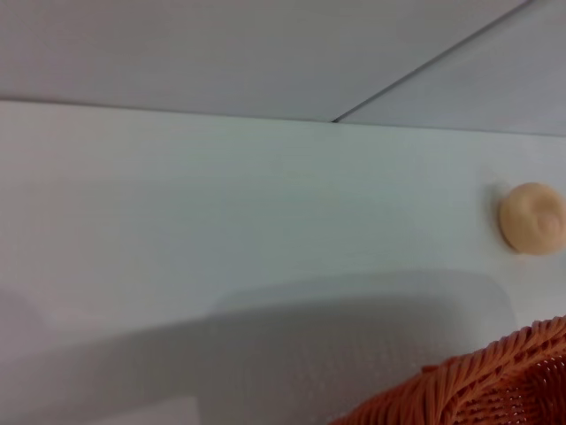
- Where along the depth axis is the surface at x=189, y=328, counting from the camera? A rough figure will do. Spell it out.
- twenty-six centimetres
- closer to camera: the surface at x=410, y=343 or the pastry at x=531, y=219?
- the surface at x=410, y=343
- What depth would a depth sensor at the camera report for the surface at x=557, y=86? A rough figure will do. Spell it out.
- forty-two centimetres
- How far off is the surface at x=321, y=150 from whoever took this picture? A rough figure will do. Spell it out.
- thirty-six centimetres
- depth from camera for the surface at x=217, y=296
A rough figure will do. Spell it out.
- twenty-eight centimetres
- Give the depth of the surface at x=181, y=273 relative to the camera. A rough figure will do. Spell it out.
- twenty-seven centimetres
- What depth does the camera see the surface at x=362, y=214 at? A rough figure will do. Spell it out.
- thirty-seven centimetres
